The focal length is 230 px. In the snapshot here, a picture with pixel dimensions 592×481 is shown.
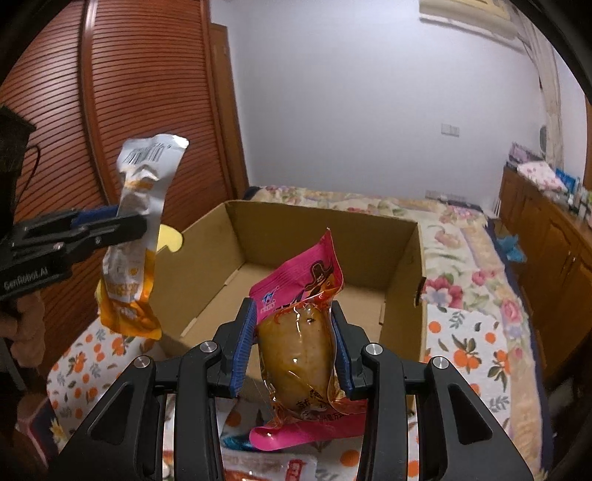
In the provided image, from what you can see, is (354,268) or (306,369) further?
(354,268)

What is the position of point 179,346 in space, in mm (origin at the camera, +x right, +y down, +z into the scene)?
(-94, 85, 163)

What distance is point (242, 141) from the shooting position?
84.65 inches

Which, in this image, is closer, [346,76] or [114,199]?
[114,199]

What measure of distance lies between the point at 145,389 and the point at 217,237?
0.323 m

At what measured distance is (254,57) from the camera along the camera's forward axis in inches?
61.58

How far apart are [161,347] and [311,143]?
2.003 metres

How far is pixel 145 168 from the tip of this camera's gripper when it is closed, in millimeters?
138

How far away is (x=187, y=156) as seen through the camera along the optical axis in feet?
3.132

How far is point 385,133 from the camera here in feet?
5.260

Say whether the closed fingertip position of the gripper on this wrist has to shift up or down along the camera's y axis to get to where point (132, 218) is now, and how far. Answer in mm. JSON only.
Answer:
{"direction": "up", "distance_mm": 55}

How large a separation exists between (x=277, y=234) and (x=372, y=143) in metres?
1.738

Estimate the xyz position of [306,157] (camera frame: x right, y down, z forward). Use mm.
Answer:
(146, -823, 2009)

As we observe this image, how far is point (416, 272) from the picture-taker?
20.4 cm

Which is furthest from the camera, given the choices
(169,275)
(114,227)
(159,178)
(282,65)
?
(282,65)

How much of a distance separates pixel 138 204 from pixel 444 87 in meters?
2.061

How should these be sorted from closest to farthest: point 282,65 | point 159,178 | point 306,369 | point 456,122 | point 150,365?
point 150,365 → point 306,369 → point 159,178 → point 456,122 → point 282,65

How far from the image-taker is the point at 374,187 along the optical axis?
1.921 m

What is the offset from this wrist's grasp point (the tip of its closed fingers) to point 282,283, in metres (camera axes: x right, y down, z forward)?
(-0.006, -0.013, 0.012)

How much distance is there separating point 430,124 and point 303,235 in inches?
71.21

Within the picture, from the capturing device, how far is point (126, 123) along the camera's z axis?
61.1 cm

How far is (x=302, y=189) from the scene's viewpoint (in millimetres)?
1388

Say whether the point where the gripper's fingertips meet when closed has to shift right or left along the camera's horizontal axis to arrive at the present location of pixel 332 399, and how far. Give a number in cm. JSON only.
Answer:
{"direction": "right", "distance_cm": 1.8}

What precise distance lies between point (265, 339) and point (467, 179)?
2.168m

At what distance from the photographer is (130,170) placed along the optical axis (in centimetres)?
13.2

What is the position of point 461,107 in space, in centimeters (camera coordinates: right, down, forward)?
(136.6, -110.0, 117.8)

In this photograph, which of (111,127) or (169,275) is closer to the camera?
(169,275)
